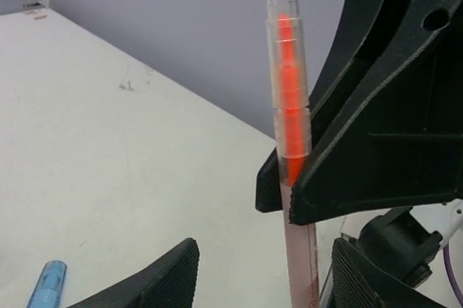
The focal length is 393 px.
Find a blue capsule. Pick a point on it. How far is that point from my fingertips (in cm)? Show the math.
Where the fingertips would meet: at (260, 266), depth ≈ 14.8 cm
Blue capsule: at (44, 293), depth ≈ 36.8 cm
Ahead = object depth - fingertip depth = 36.8 - 14.8 = 22.0 cm
Right of the fingertips ≈ -21.7 cm
Down from the fingertips ≈ 6.2 cm
Distance = sqrt(ahead^2 + right^2 + down^2) = sqrt(22.0^2 + (-21.7)^2 + 6.2^2) = 31.5 cm
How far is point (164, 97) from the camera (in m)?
0.695
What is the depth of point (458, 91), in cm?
14.0
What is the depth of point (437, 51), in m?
0.142
